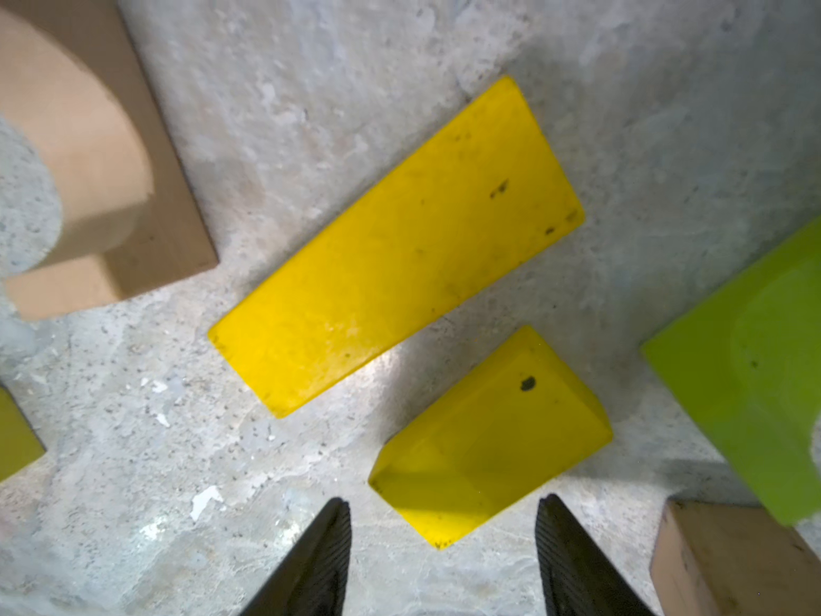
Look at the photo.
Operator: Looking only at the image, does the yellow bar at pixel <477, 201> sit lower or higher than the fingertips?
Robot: Higher
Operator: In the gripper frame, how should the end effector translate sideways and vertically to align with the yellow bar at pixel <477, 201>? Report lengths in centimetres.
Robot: Right: 0.8 cm, up: 7.5 cm
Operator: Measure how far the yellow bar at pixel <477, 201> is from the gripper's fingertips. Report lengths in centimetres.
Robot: 7.6 cm
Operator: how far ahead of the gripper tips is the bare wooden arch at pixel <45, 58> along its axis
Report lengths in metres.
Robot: 0.021 m
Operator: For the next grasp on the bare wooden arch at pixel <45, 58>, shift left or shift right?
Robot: Left
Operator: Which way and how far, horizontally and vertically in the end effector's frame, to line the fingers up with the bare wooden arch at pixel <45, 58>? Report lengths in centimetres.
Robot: Left: 7.8 cm, up: 9.9 cm
